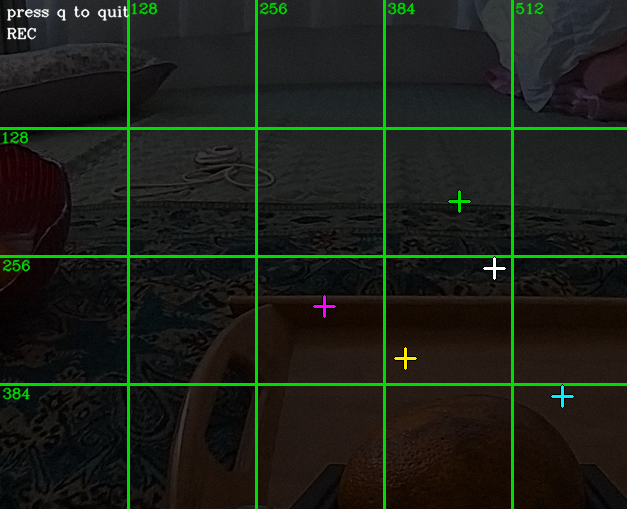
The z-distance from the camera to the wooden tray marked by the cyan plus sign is 0.334 m.
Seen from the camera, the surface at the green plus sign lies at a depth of 0.708 m.
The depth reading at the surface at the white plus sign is 0.520 m.
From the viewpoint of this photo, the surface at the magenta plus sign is 0.415 m away.
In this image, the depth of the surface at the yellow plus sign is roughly 0.379 m.
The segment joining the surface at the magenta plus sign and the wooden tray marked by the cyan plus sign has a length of 0.152 m.
